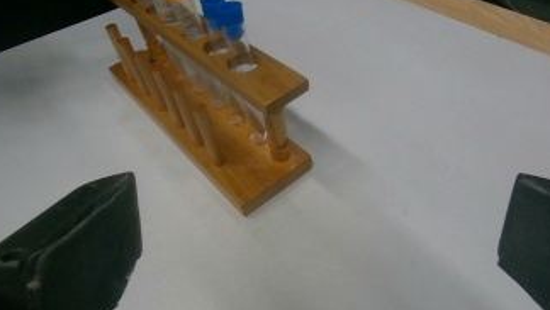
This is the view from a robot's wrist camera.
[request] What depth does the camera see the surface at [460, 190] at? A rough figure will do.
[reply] 10 in.
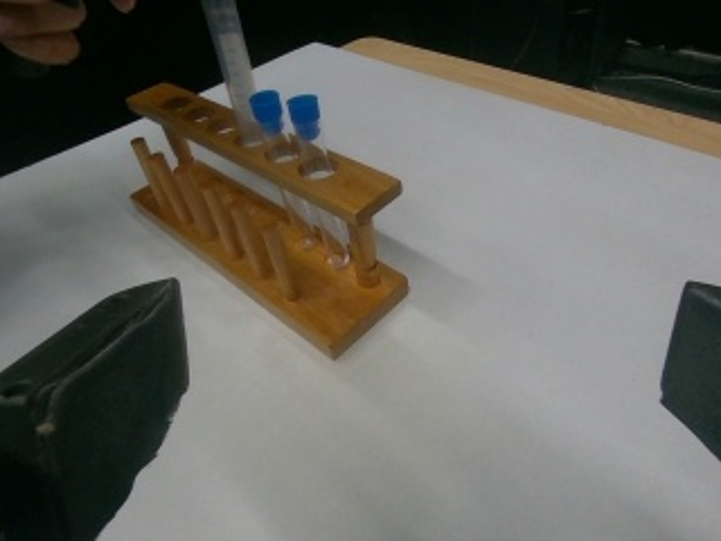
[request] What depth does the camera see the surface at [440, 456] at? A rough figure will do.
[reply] 9 in.
